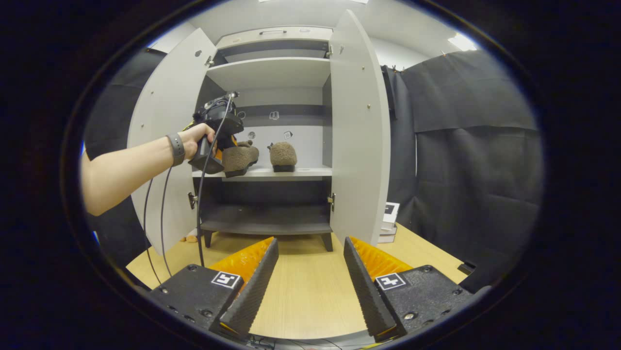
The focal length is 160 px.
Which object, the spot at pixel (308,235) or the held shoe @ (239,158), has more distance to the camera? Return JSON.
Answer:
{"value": "spot at pixel (308,235)"}
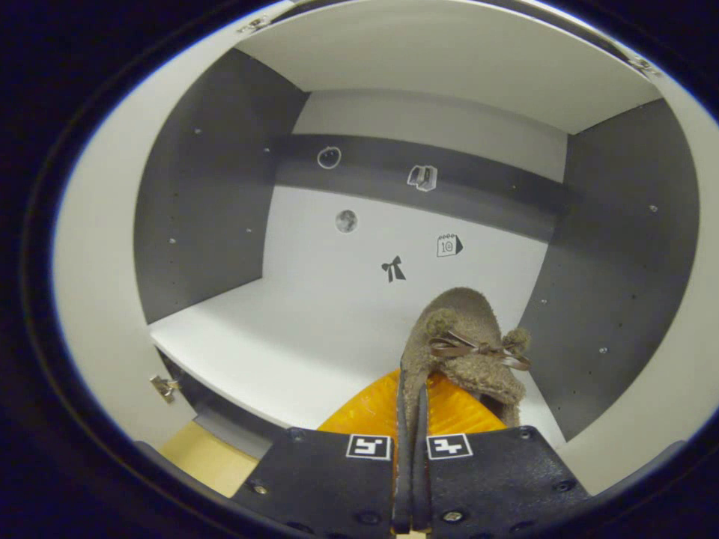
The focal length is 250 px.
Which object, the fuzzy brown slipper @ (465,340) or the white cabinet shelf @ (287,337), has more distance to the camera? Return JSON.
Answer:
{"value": "white cabinet shelf"}
